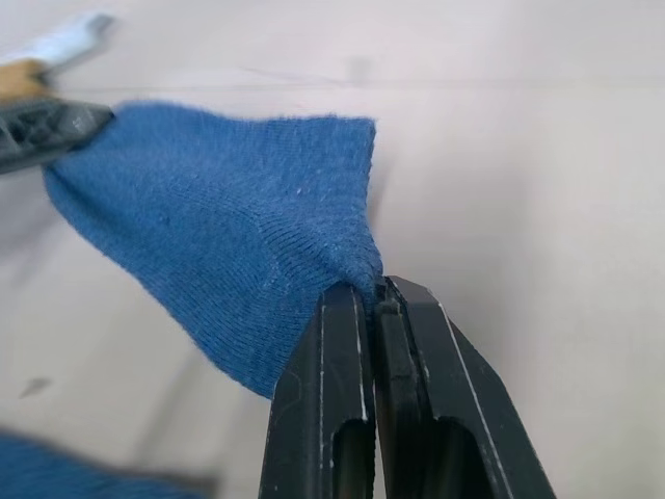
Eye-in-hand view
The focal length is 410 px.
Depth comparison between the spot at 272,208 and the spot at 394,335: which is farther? The spot at 272,208
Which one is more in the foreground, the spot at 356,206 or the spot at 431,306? The spot at 431,306
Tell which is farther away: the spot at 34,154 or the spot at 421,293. The spot at 34,154
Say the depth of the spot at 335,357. 6.5 cm
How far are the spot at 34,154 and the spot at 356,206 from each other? 14.4 cm
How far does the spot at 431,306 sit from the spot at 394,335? 1.0 cm
